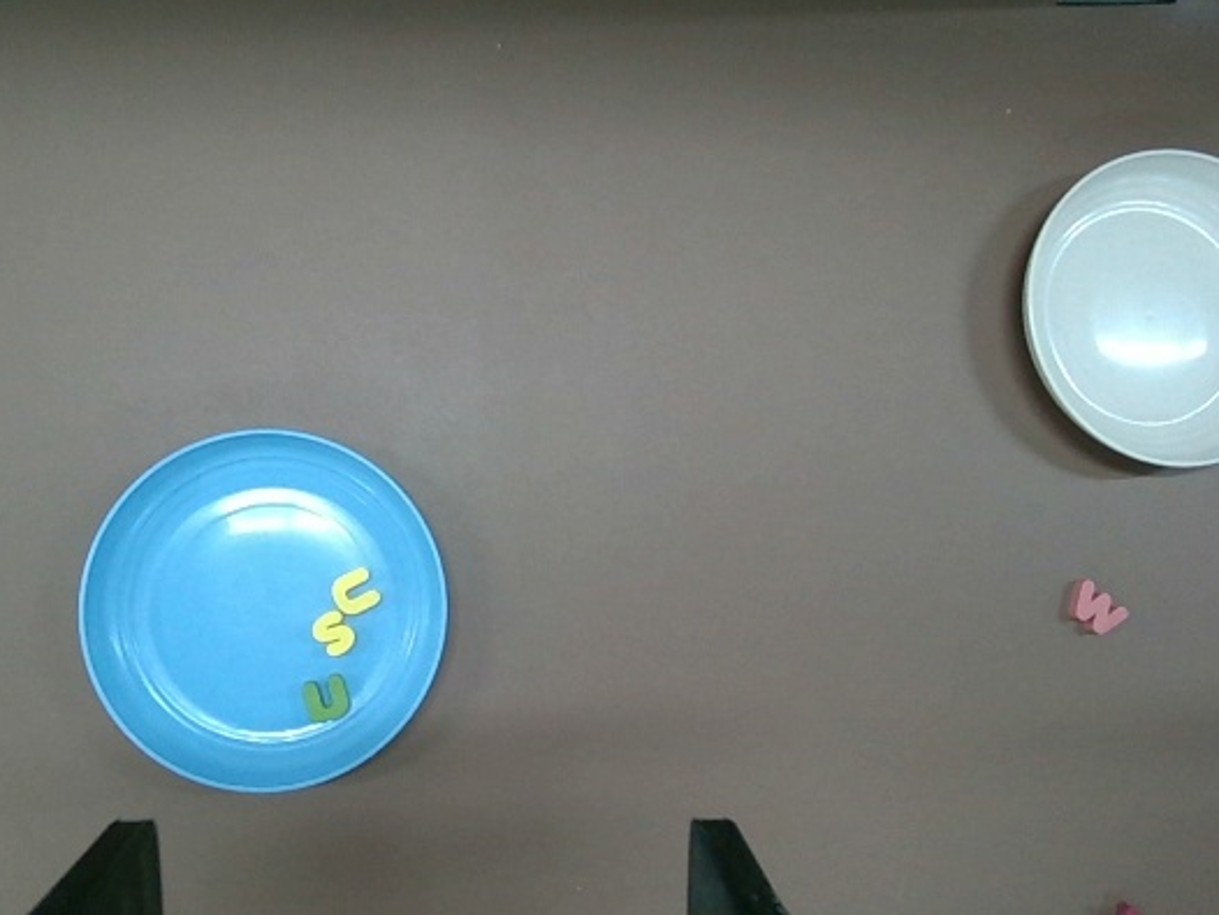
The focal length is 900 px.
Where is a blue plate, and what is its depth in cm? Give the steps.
Position in the image: (263, 582)
Edge pixels: (79, 611), (446, 611)
Apparent size = 446 − 79 = 367 px
Actual size ≈ 19.7 cm
Depth = focal length × actual size ÷ apparent size = 900 × 19.7 ÷ 367 = 48.3 cm
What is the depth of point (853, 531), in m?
0.545
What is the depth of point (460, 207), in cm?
53.4
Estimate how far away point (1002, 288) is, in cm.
56.0
